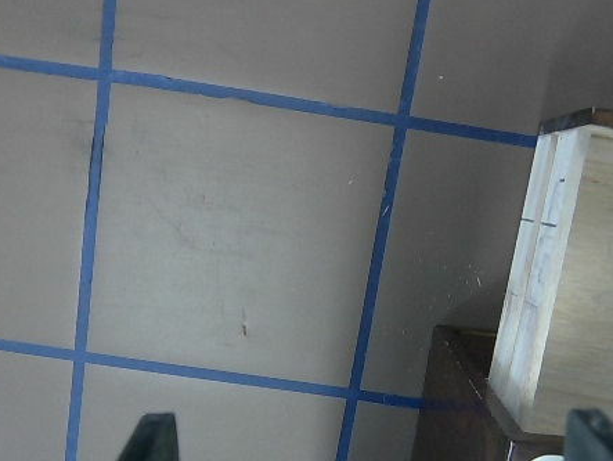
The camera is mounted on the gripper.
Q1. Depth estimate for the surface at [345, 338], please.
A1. Approx. 55.2cm

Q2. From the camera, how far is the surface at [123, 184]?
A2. Approx. 53.4cm

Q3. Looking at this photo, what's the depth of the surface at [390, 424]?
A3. Approx. 56.4cm

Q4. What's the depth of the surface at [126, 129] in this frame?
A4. Approx. 52.7cm

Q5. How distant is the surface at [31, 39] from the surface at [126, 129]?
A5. Approx. 9.8cm

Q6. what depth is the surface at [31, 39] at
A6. Approx. 51.7cm

